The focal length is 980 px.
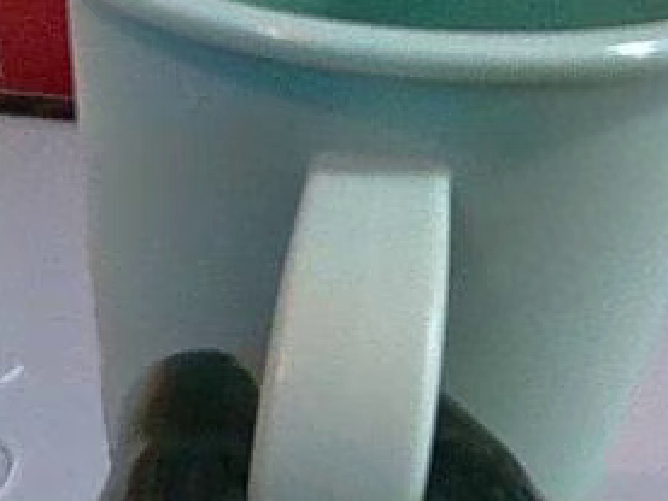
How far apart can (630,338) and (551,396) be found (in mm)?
12

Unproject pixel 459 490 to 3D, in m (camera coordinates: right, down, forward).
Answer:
(0.009, 0.017, 0.070)

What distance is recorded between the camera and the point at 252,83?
0.083 meters

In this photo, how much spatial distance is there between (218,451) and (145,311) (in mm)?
43

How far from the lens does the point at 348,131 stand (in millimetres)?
82

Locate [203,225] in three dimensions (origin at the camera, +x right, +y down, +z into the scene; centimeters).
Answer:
(-1.3, -0.2, 9.6)

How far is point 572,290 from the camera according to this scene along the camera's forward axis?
102mm

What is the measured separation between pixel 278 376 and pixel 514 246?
0.033m

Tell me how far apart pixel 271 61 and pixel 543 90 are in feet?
0.072

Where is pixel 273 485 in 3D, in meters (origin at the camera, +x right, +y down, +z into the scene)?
(-0.004, 0.016, 0.067)

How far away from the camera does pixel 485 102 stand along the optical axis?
0.267ft

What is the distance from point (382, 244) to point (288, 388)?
0.014 metres

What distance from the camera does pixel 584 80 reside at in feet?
0.273

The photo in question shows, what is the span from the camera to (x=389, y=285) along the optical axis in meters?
0.072

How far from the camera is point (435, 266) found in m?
0.075

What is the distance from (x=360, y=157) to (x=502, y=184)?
13 millimetres

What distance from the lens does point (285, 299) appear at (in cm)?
7.1

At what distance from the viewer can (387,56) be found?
7.8cm
